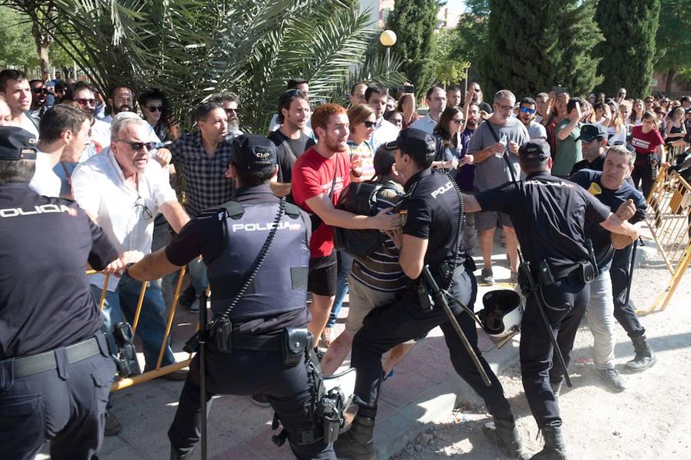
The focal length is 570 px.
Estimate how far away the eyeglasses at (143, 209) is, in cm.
360.7
